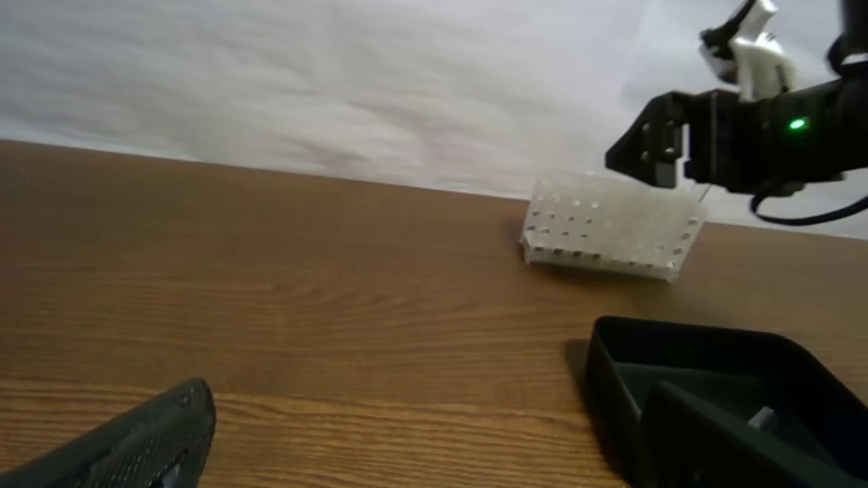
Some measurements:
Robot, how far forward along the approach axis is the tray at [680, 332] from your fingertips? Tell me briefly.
Close to 23.1 cm.

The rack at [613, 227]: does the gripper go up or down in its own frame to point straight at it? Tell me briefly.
Shift down.

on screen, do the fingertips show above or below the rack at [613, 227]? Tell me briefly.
The fingertips appear below the rack at [613, 227] in the photo.

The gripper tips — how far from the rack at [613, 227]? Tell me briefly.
Approximately 43.5 cm.

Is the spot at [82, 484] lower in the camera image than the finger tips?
Yes.

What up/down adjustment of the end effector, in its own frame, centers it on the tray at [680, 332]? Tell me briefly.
You'd move 15.0 cm down.

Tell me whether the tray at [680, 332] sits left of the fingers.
no

